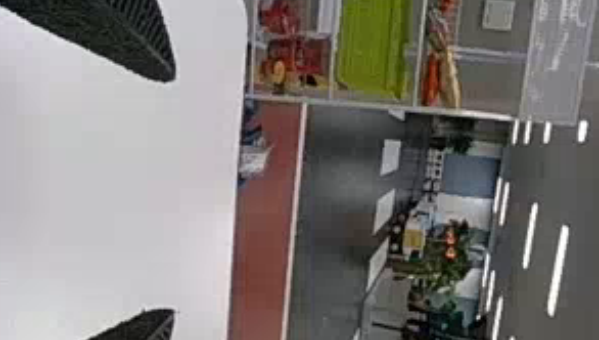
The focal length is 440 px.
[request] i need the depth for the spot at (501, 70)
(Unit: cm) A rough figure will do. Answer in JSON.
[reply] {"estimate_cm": 190}
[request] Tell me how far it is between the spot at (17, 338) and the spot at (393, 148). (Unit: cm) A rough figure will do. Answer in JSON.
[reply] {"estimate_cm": 732}
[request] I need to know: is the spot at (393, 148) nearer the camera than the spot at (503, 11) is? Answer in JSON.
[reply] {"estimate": false}
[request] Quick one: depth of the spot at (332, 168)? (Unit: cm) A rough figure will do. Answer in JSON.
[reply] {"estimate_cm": 411}
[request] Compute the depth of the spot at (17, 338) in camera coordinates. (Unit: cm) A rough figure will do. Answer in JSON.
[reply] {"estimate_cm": 30}
